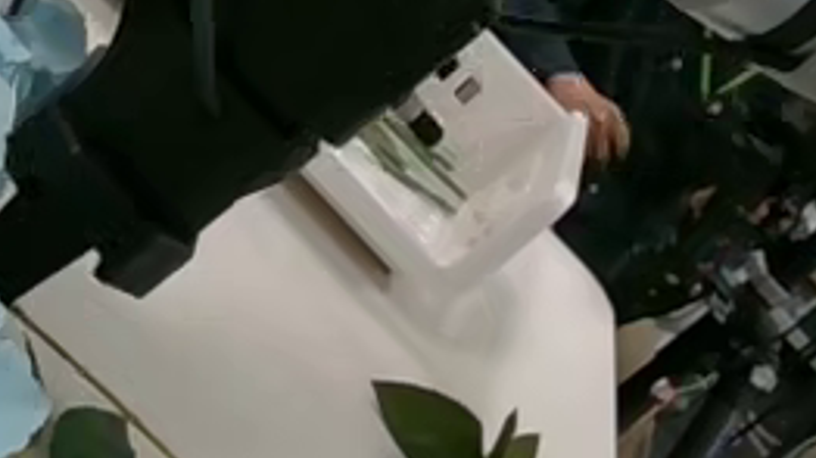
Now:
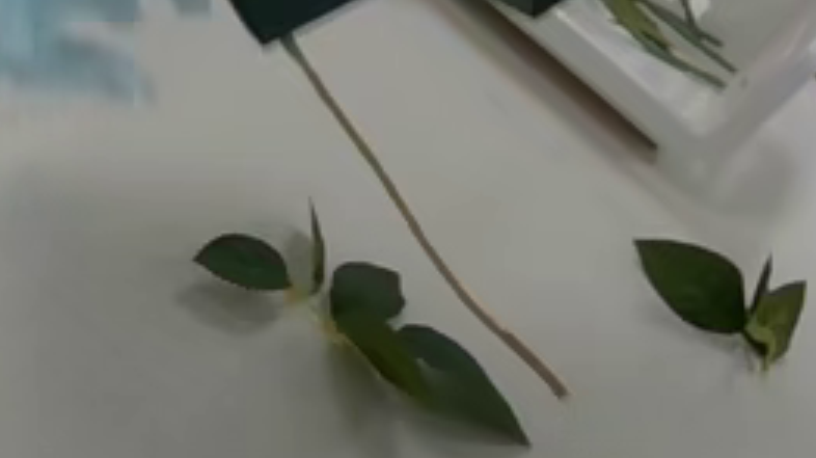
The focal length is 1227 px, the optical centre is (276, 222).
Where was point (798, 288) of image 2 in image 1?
[533, 440]
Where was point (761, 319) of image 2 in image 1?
out of view
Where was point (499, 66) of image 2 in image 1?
hidden
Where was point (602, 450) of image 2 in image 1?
out of view
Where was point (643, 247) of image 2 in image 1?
[380, 389]
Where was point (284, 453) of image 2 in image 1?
out of view
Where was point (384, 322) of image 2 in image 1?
out of view
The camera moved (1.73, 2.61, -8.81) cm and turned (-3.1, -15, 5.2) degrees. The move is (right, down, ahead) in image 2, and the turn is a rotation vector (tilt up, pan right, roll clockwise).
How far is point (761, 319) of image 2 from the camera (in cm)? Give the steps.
In image 1: out of view, so can't triangulate
Depth ≈ 68.1 cm
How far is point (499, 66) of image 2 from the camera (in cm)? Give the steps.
In image 1: hidden, so can't triangulate
Depth ≈ 77.9 cm
